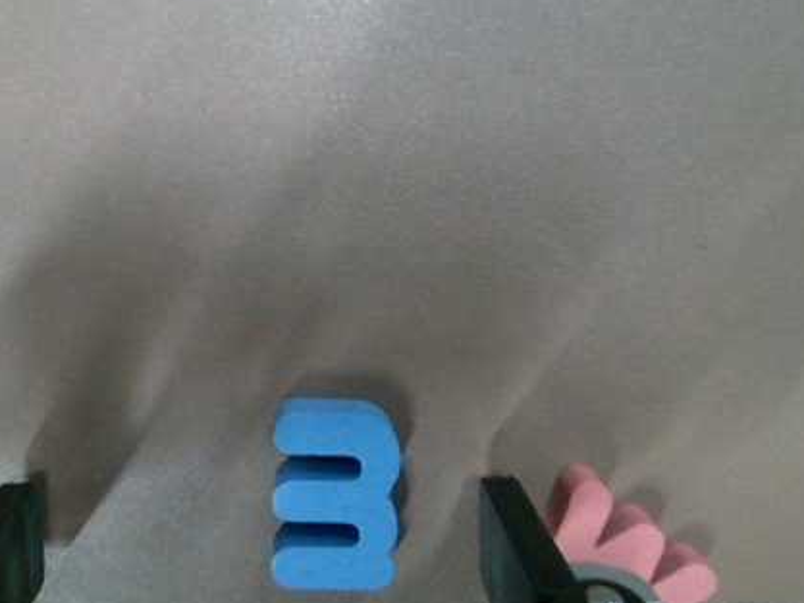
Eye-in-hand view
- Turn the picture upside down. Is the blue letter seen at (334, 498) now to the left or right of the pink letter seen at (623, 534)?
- right
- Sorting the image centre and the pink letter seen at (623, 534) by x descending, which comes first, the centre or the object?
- the object
